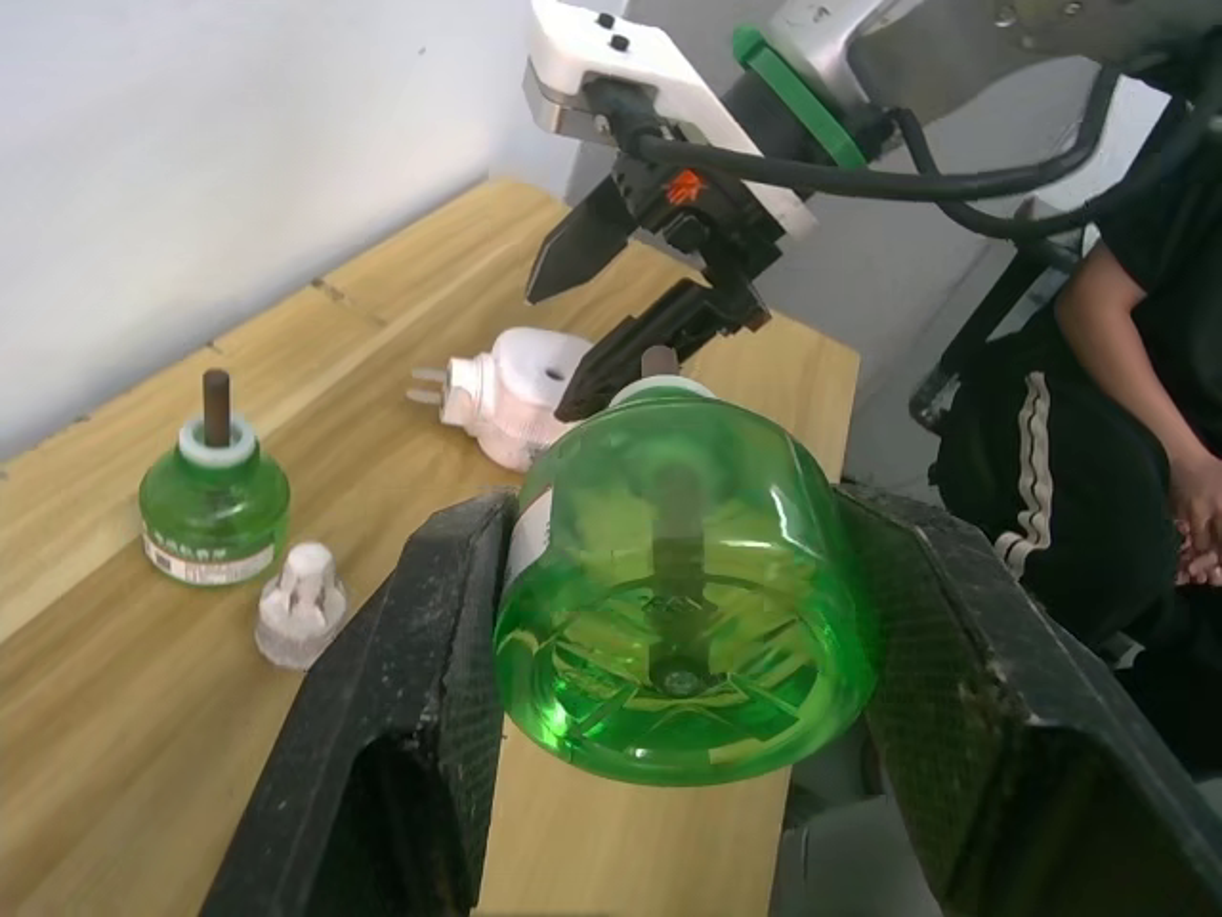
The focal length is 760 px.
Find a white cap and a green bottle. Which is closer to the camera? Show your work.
White cap: at (302, 602), depth: about 24.0 cm
Green bottle: at (684, 631), depth: about 8.0 cm
Compare the depths: 8.0 < 24.0
Closer: green bottle
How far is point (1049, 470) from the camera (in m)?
0.948
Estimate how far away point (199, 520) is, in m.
0.243
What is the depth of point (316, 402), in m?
0.332
